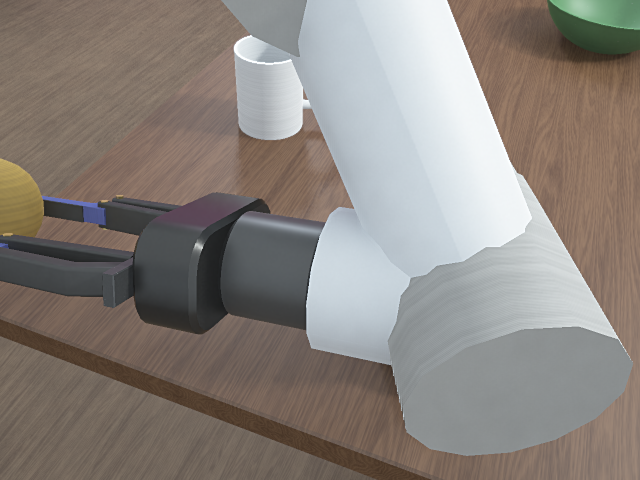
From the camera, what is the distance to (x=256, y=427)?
41.3 centimetres

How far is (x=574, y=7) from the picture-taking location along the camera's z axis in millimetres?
893

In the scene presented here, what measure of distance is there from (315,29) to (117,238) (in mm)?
350

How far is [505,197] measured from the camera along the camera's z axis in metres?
0.234

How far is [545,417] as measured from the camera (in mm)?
243

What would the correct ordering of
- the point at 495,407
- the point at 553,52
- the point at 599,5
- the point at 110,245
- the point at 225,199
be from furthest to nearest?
1. the point at 599,5
2. the point at 553,52
3. the point at 110,245
4. the point at 225,199
5. the point at 495,407

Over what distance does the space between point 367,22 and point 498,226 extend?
92mm

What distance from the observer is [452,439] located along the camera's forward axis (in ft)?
0.813

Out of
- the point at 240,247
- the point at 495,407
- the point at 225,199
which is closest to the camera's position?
the point at 495,407

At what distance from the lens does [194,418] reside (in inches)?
42.16

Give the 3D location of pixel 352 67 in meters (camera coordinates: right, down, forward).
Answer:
(0.012, -0.065, 0.225)

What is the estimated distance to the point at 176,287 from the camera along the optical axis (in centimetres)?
25.6

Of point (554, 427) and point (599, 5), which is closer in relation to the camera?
point (554, 427)

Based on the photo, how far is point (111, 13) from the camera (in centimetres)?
235.3

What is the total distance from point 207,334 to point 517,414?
0.264 meters

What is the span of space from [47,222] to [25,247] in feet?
0.885

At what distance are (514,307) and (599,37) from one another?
27.98 inches

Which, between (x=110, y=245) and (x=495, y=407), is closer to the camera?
(x=495, y=407)

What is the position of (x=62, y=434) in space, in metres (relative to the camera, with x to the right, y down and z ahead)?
(-0.450, 0.340, 1.038)

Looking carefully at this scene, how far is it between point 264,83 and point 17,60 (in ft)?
5.914

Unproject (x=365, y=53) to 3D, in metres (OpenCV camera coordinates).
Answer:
(0.017, -0.070, 0.222)

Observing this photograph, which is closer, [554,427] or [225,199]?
[554,427]

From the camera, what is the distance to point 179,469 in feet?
3.282
